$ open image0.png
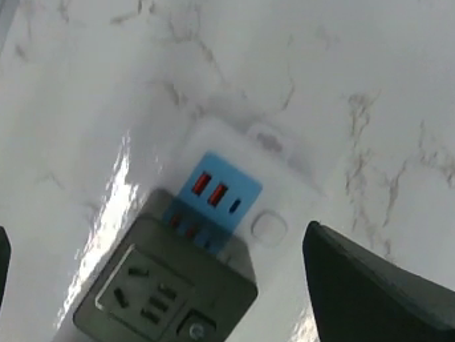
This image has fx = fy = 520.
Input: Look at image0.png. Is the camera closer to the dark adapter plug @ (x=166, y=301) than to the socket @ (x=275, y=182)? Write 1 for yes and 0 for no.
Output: 1
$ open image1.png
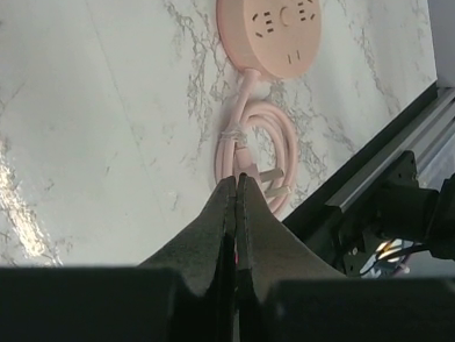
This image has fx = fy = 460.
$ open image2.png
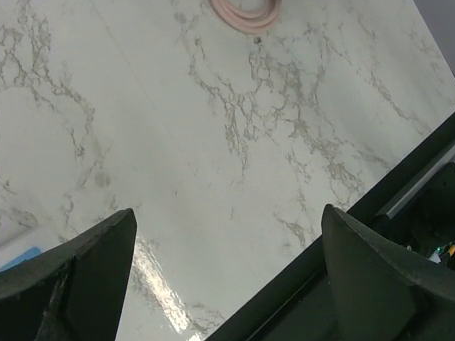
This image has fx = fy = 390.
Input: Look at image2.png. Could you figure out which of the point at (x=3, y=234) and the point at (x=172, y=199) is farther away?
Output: From the camera's viewpoint, the farther of the point at (x=3, y=234) and the point at (x=172, y=199) is the point at (x=172, y=199).
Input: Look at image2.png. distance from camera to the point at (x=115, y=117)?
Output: The distance from the camera to the point at (x=115, y=117) comes out to 355 mm.
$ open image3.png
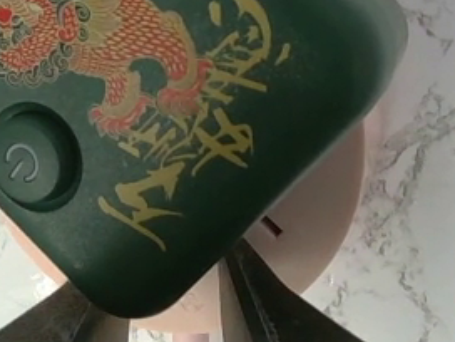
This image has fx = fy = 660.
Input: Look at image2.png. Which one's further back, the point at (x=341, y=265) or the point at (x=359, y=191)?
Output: When the point at (x=341, y=265) and the point at (x=359, y=191) are compared by camera distance, the farther is the point at (x=359, y=191).
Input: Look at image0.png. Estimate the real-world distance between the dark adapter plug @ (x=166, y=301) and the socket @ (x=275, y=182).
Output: Straight-line distance, the dark adapter plug @ (x=166, y=301) to the socket @ (x=275, y=182): 86 mm.
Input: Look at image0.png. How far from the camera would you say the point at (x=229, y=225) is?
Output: Looking through the camera, the point at (x=229, y=225) is about 268 mm away.
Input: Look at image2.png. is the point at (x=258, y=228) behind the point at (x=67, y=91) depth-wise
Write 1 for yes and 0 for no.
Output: 1
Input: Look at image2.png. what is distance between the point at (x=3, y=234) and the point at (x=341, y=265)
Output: Going straight from the point at (x=3, y=234) to the point at (x=341, y=265) covers 267 mm.
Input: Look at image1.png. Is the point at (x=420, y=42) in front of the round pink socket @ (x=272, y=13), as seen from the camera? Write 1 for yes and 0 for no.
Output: 0
